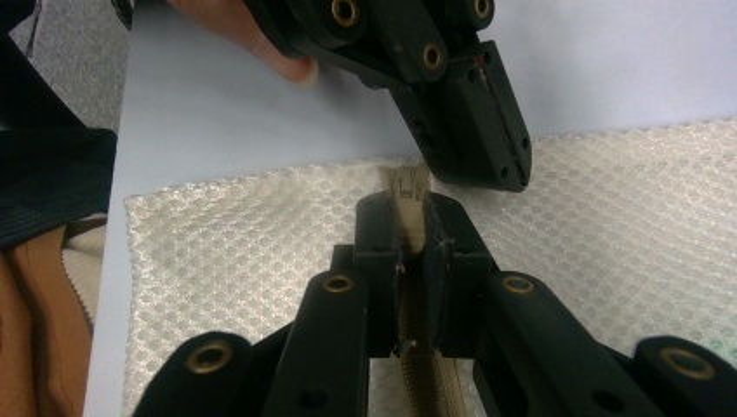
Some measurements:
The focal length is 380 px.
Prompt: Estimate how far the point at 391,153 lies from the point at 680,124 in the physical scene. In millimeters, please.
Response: 98 millimeters

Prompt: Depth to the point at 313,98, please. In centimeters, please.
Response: 13.5 centimeters

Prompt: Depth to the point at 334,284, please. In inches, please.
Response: 2.8 inches

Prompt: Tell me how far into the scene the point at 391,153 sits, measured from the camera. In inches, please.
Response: 5.0 inches

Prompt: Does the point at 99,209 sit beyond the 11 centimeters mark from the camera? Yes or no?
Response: yes

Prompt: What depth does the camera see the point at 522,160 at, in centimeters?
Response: 10.0 centimeters

